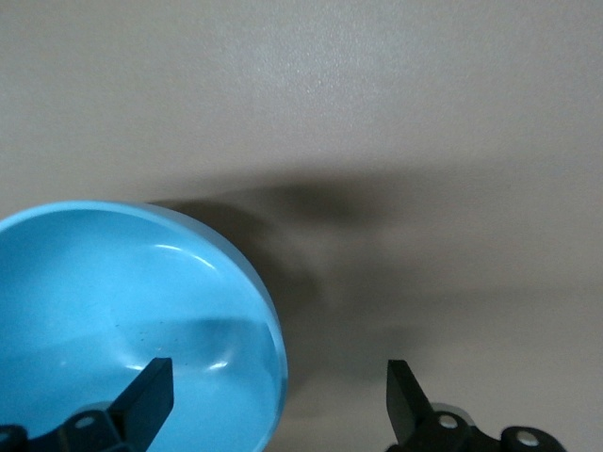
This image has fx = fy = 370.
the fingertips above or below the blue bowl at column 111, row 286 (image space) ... below
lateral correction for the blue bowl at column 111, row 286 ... left
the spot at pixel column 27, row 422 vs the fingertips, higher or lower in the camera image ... lower
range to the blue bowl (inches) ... 7
